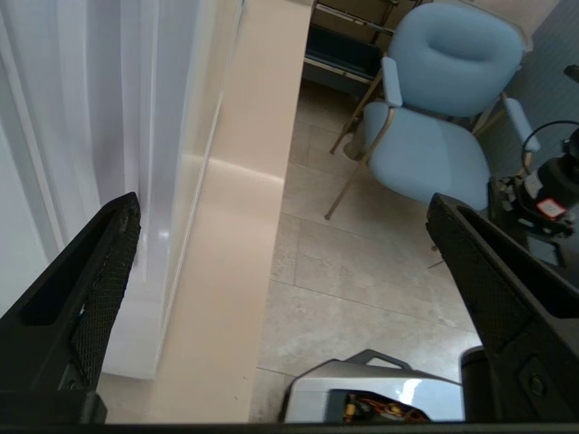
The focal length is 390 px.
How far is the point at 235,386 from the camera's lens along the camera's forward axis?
0.322 metres

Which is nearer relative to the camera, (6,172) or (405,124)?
(6,172)

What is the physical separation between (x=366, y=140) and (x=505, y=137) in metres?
0.629

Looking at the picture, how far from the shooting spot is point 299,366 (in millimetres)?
1287

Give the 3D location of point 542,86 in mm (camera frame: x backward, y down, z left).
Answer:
(-1799, -565, -1089)

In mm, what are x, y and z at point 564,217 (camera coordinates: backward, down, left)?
(-698, 1, -459)

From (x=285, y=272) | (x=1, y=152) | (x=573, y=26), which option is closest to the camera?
(x=1, y=152)

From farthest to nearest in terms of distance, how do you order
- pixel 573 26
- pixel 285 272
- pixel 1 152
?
pixel 573 26 → pixel 285 272 → pixel 1 152

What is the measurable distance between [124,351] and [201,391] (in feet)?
0.312

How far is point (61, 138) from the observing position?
0.109 m

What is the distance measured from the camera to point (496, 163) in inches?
68.44

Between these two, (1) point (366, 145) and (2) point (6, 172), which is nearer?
(2) point (6, 172)

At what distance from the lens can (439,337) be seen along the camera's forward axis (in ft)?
5.249

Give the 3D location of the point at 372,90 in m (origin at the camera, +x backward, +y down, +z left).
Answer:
(-1.753, -0.553, -0.357)

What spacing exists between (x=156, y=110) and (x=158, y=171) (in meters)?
0.021

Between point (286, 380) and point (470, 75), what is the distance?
1376 mm

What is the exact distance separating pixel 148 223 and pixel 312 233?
5.021 ft

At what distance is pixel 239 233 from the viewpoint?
0.420 meters

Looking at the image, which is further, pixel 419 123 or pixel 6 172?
pixel 419 123

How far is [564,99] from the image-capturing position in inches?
66.61

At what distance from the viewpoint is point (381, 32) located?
78.76 inches

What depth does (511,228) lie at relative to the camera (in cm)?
69.2

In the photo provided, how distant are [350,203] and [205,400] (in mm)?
1608
